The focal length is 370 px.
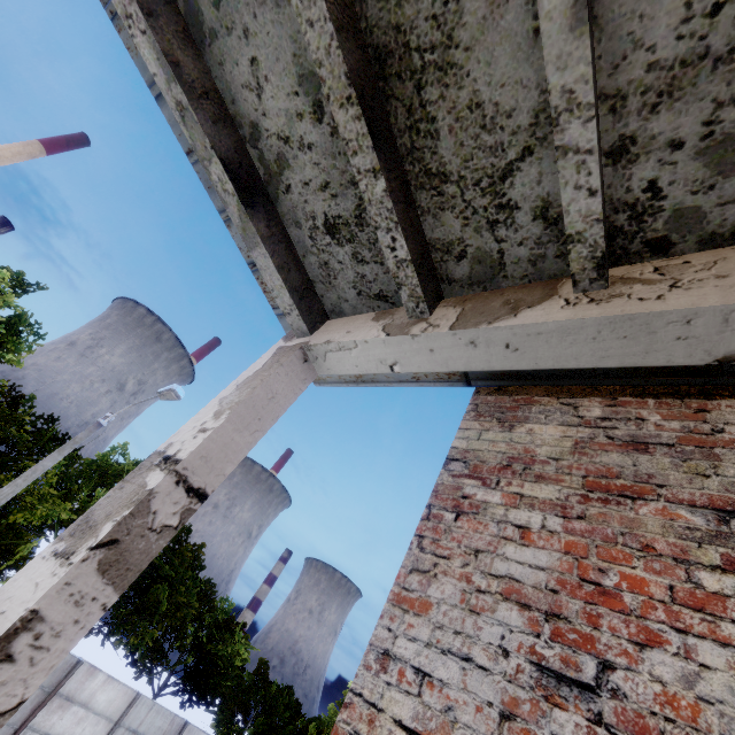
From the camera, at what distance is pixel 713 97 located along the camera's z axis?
1.57m

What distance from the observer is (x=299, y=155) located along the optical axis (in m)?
2.44

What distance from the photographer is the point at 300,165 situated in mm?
2482

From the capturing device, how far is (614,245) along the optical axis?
203 centimetres

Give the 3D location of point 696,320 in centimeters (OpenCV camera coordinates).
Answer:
(141, -20, 157)

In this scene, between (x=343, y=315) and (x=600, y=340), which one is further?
(x=343, y=315)

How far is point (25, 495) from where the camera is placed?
503 inches

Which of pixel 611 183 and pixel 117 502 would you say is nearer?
pixel 611 183

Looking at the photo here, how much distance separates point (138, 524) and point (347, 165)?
241 centimetres

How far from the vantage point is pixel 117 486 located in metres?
2.17

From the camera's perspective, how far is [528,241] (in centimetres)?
220

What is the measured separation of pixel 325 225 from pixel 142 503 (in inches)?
82.5

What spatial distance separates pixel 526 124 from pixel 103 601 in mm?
3177

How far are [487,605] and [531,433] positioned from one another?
1062mm

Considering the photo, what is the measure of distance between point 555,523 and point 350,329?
180 cm

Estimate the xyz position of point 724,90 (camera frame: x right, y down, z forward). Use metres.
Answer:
(1.50, -1.17, 1.55)

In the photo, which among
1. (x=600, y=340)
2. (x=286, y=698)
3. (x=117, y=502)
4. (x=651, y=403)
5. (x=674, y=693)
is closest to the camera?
(x=674, y=693)

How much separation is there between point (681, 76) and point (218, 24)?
2427 mm

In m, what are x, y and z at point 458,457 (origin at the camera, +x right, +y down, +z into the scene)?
(0.59, 0.58, 2.37)

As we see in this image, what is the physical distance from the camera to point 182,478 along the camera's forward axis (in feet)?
6.97

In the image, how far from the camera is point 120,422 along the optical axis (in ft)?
244

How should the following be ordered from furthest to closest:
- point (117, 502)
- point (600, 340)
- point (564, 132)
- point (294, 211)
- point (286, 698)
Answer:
point (286, 698)
point (294, 211)
point (117, 502)
point (600, 340)
point (564, 132)

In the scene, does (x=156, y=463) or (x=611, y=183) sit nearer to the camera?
(x=611, y=183)
